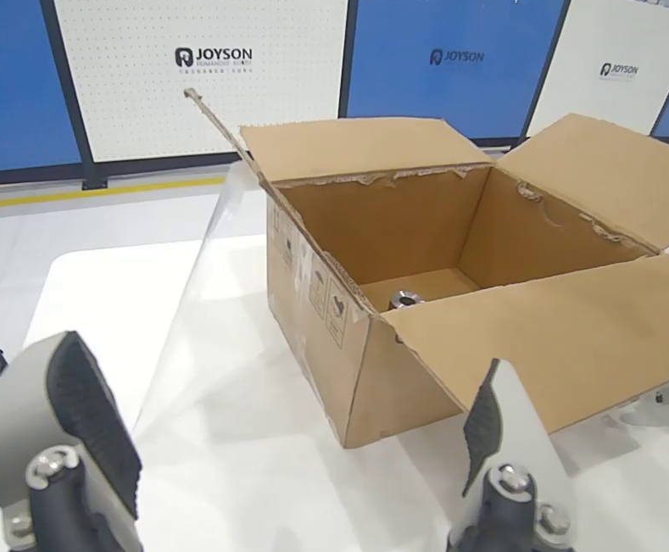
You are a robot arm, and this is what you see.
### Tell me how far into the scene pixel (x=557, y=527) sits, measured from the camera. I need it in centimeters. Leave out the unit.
7.7

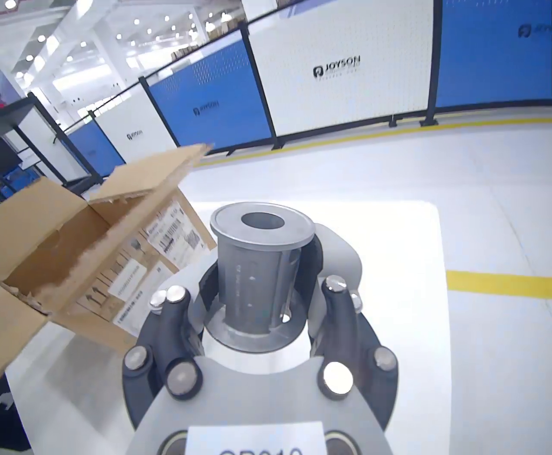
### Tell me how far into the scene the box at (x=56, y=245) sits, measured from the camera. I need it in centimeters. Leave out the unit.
40.8

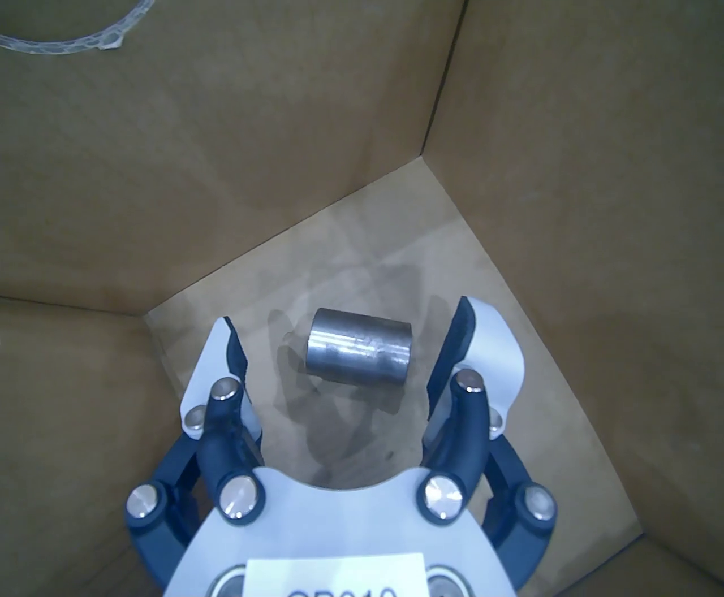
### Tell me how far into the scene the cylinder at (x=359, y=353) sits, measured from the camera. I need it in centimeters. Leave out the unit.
15.3

